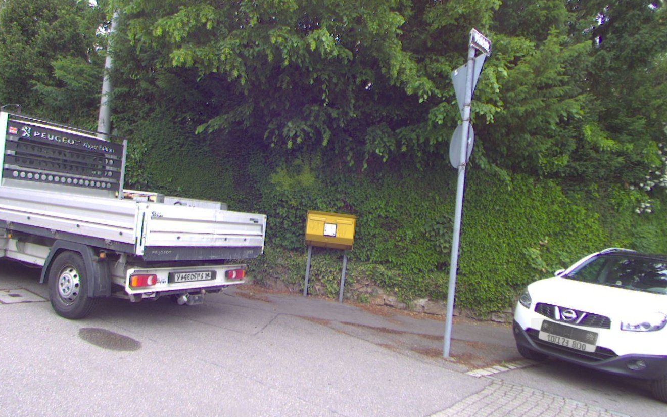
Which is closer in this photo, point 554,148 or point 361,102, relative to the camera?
point 361,102

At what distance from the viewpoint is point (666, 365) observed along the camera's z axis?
5589 mm

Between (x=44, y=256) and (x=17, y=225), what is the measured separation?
1.66 ft

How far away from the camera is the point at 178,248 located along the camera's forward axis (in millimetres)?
5096

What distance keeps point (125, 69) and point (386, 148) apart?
5.08 metres

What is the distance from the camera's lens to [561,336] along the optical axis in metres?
6.03

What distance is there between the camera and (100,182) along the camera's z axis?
24.1 ft

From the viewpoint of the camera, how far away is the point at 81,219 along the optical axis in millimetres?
5068

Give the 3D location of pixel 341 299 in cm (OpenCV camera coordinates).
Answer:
(13, 158, 903)

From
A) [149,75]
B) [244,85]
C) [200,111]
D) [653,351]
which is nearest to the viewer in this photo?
[653,351]

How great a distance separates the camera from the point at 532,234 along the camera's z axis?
939 cm

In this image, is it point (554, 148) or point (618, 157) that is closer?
point (554, 148)

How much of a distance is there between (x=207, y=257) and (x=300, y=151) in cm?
387

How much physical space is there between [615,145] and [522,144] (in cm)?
207

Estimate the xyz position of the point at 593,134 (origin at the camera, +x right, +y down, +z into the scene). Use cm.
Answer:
(445, -122, 914)

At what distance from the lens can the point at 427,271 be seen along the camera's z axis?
9.13 metres

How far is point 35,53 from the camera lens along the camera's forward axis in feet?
32.4

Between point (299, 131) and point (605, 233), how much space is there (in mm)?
6254

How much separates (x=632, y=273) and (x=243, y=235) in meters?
5.78

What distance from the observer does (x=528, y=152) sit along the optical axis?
878cm

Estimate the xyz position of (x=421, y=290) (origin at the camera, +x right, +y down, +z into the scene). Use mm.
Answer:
(1559, 1429, 9185)

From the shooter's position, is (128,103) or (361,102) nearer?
(361,102)

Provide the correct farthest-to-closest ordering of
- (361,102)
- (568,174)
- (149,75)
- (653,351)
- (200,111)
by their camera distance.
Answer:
(149,75) → (568,174) → (200,111) → (361,102) → (653,351)
